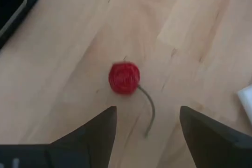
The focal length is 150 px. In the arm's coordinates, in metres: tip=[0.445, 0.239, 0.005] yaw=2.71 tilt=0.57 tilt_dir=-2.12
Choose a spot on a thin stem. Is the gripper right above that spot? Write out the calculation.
Thin stem: at (153, 109)
Where the gripper would land: (148, 111)
Offset right in the image ~ 0.004 m
Offset up in the image ~ 0.002 m
Image right, in the arm's axes = (cos(yaw), sin(yaw)) = (cos(2.71), sin(2.71)) = (-0.908, 0.418)
Image up, in the arm's axes = (-sin(yaw), cos(yaw)) = (-0.418, -0.908)
Move = offset right * image right + offset up * image up = 0.004 * (-0.908, 0.418) + 0.002 * (-0.418, -0.908) = (-0.004, 0.000) m
Target = tip + move = (0.445, 0.239) + (-0.004, 0.000) = (0.441, 0.239) m
Length of the move = sqrt((-0.004)**2 + 0.000**2) = 0.004 m
Lined up (within 0.02 m)? 0.004 < 0.02, so yes
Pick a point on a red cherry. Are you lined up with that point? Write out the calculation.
Red cherry: at (124, 77)
Where the gripper would land: (148, 111)
Offset right in the image ~ -0.021 m
Offset up in the image ~ 0.023 m
Image right, in the arm's axes = (cos(yaw), sin(yaw)) = (cos(2.71), sin(2.71)) = (-0.908, 0.418)
Image up, in the arm's axes = (-sin(yaw), cos(yaw)) = (-0.418, -0.908)
Move = offset right * image right + offset up * image up = -0.021 * (-0.908, 0.418) + 0.023 * (-0.418, -0.908) = (0.009, -0.030) m
Target = tip + move = (0.445, 0.239) + (0.009, -0.030) = (0.454, 0.209) m
Length of the move = sqrt(0.009**2 + (-0.030)**2) = 0.031 m
Lined up (within 0.02 m)? 0.031 >= 0.02, so no
